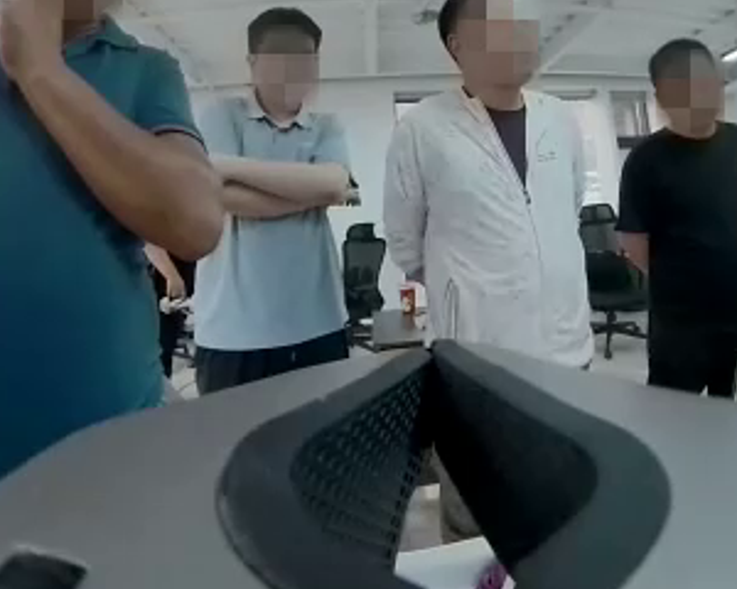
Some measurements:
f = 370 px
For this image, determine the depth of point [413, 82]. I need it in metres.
3.33 m

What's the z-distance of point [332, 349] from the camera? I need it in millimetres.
1067 mm

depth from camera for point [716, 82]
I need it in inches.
24 in

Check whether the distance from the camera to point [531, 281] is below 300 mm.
No

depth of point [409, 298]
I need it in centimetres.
170 cm

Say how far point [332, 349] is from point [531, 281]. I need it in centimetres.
58 cm

